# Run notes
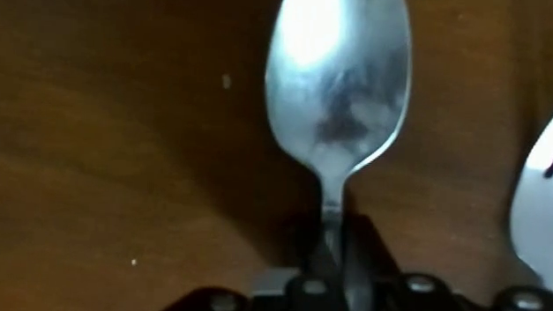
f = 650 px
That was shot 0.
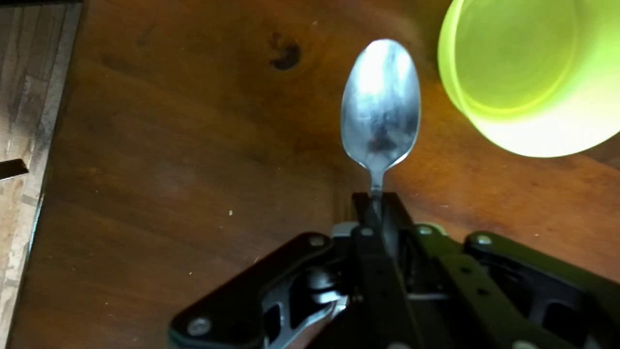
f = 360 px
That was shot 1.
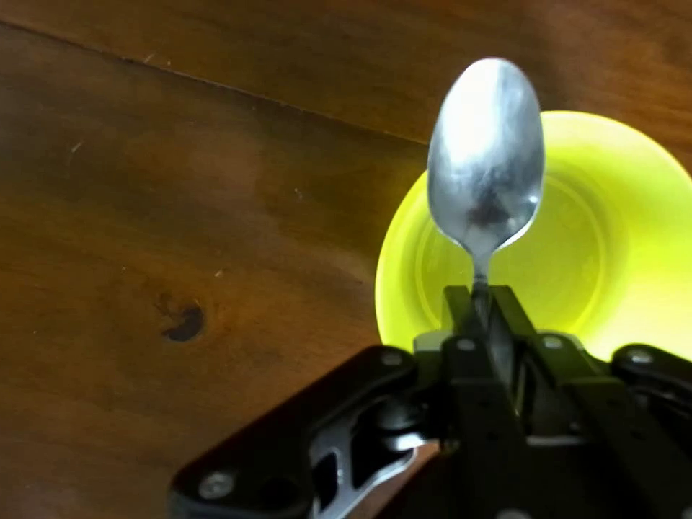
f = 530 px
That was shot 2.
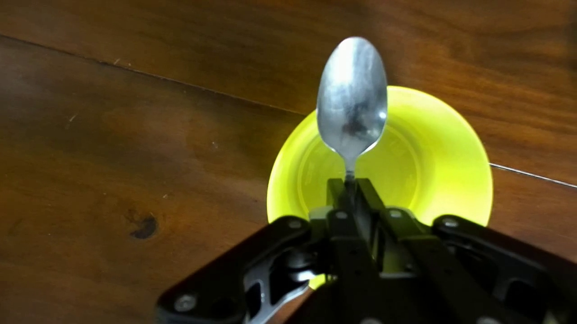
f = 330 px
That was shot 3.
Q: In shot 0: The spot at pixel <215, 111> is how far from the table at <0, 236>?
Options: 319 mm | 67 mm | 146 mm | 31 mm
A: 67 mm
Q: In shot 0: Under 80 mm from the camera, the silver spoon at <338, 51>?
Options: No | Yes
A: No
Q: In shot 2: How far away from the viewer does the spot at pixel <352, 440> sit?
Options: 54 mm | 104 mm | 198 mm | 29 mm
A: 104 mm
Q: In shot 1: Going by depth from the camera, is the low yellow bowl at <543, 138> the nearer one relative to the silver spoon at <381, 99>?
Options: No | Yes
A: No
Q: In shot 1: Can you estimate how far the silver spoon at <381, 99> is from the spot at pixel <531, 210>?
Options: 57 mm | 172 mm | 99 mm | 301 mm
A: 172 mm
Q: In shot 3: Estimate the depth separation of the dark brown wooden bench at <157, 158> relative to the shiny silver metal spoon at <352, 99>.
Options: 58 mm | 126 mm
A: 58 mm
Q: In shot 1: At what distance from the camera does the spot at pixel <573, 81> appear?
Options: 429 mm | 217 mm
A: 217 mm
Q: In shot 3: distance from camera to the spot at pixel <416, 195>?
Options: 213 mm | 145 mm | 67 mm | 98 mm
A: 213 mm
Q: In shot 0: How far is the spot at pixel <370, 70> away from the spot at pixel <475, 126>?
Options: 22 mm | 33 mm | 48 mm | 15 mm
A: 33 mm
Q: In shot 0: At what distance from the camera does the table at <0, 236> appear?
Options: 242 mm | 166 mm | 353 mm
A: 166 mm
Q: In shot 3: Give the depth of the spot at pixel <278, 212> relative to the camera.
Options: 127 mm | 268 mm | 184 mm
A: 184 mm
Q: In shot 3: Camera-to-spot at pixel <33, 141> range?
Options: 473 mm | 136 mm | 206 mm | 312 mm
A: 206 mm
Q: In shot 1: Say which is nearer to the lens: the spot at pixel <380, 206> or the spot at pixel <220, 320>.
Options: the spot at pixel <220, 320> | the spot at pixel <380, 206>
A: the spot at pixel <220, 320>
